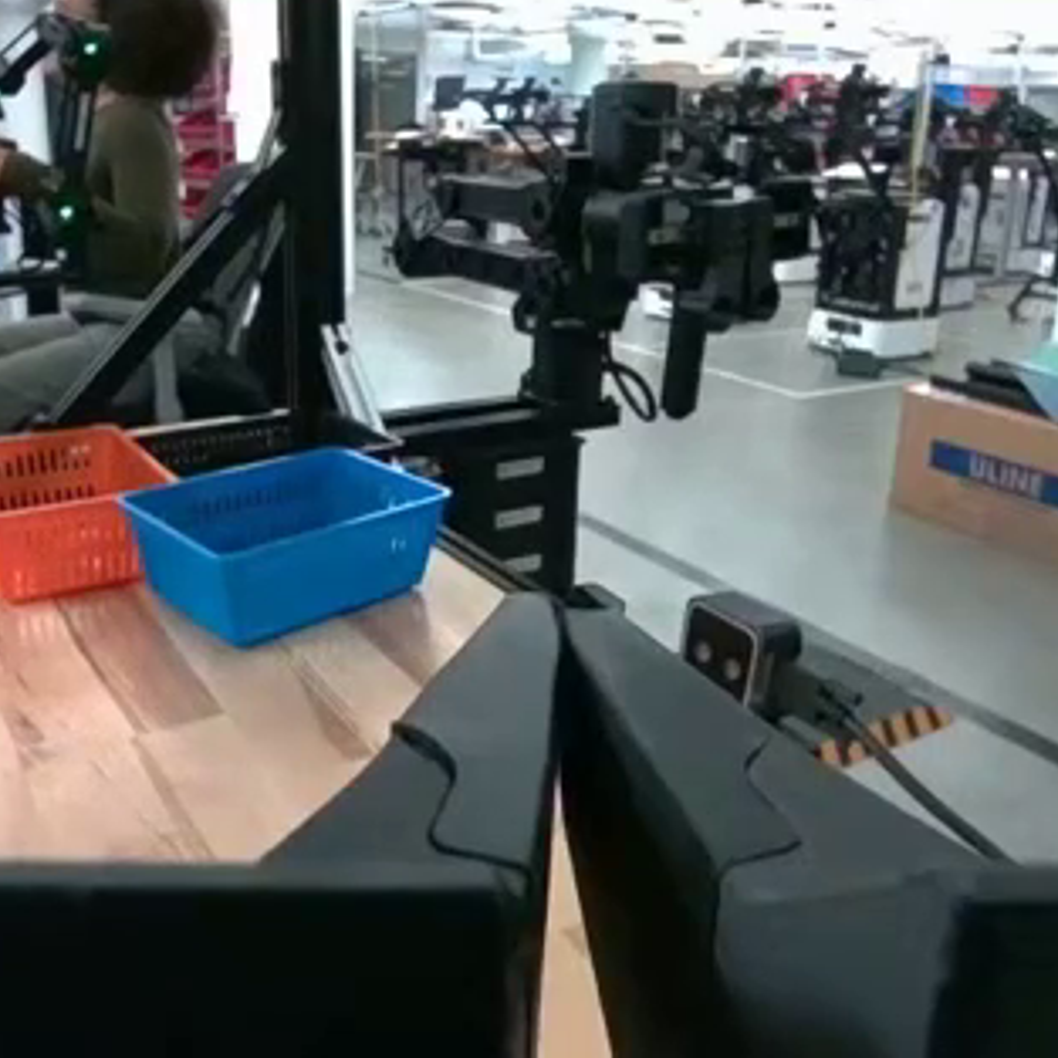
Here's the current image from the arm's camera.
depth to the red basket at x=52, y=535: 61 centimetres.
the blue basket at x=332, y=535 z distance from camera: 57 centimetres.
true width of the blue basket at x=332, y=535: 16 centimetres.
